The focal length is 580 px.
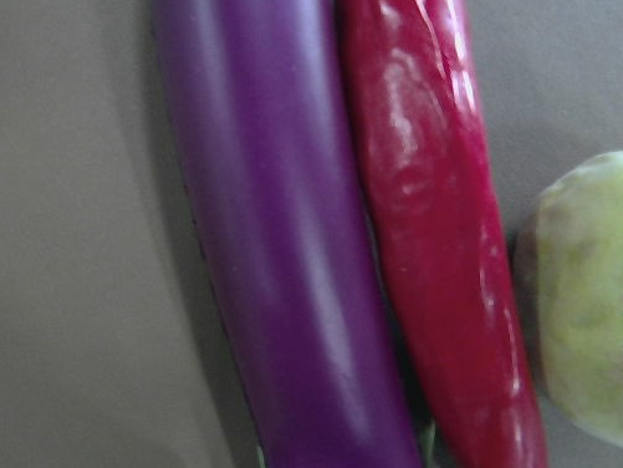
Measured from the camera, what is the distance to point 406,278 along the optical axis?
0.14 meters

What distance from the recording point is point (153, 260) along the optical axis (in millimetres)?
152

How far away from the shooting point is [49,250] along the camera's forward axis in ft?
0.48

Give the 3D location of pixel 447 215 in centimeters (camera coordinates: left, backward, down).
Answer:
(-3.1, -13.4, -0.4)

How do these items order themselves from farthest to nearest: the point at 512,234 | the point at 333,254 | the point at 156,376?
1. the point at 512,234
2. the point at 156,376
3. the point at 333,254

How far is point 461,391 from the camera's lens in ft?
0.46

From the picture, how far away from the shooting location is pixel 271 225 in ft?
0.41

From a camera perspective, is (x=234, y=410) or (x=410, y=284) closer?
(x=410, y=284)

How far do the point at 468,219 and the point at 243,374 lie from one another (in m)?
0.06

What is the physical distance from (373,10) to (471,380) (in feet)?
0.29

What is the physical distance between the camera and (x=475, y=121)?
0.13 meters

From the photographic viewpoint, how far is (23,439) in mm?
146

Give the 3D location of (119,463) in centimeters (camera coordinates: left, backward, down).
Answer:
(5.0, -15.1, 6.0)

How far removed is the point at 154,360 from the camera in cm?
15.3

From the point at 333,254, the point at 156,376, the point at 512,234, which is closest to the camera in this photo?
the point at 333,254

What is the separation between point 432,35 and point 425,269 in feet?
0.18

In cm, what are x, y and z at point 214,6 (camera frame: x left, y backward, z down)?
(2.1, -12.3, -4.9)

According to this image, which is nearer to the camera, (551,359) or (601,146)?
(551,359)

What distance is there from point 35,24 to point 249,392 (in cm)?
10.7

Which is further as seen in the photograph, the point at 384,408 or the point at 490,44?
the point at 490,44

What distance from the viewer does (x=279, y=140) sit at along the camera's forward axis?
0.12 metres

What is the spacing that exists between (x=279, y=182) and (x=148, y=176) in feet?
0.15
